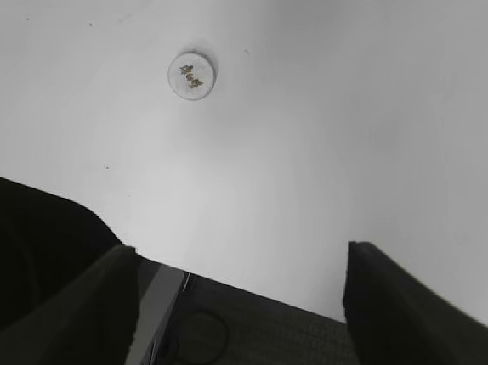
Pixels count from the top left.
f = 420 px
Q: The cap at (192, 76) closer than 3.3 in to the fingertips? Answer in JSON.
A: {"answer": false}
